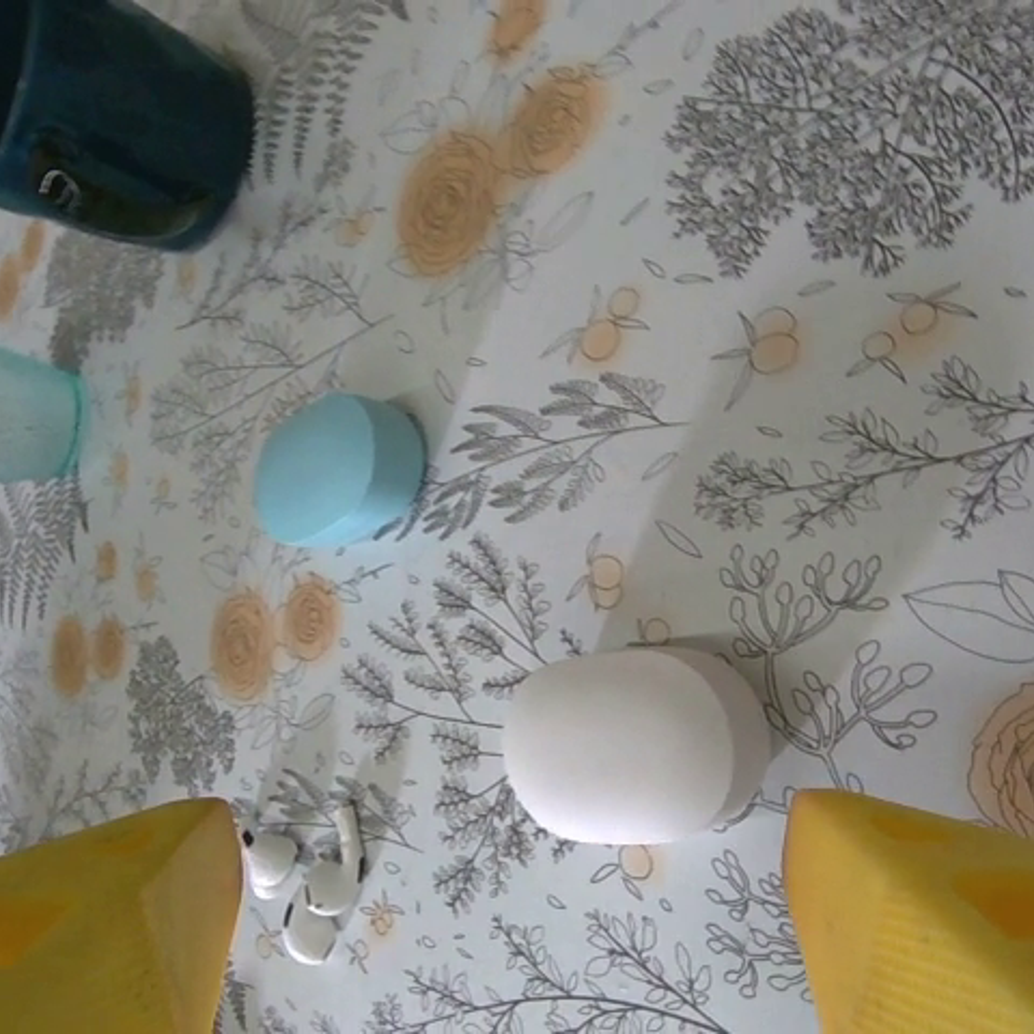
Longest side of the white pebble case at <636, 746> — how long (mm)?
close to 60 mm
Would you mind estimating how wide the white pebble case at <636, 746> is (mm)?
Close to 40 mm.
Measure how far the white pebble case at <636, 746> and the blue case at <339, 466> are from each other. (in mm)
About 120 mm, straight-line.
